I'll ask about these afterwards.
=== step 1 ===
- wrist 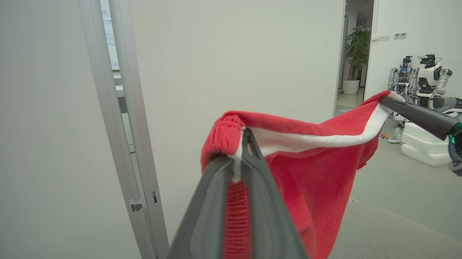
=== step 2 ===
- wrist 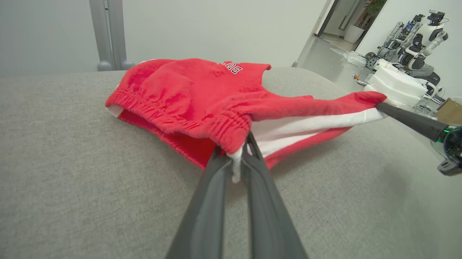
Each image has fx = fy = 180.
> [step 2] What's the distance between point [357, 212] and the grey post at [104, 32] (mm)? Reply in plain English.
~680 millimetres
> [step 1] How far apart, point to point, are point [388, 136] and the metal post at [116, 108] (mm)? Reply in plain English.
Around 2739 millimetres.
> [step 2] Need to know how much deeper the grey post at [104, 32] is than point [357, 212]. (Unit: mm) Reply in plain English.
Around 286 millimetres, I think.
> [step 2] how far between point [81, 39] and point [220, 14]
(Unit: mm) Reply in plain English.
About 448 millimetres.
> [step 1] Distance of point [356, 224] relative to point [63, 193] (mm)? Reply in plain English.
Straight line: 716 millimetres.
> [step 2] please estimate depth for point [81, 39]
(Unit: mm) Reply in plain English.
It's 460 millimetres away.
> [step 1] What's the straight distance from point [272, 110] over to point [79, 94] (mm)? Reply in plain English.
~563 millimetres
